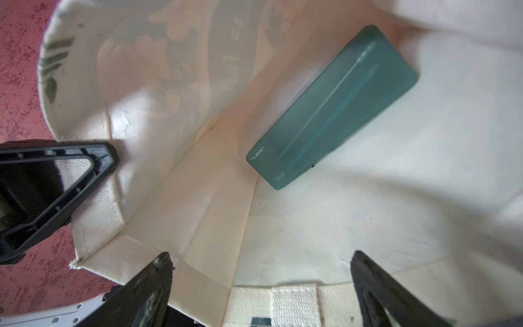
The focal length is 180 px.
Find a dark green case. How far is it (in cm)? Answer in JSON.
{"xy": [369, 76], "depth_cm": 17.8}
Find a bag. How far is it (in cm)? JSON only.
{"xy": [175, 78], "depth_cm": 15.1}
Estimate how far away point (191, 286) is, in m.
0.167
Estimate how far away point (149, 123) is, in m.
0.142
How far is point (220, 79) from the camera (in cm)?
18.3
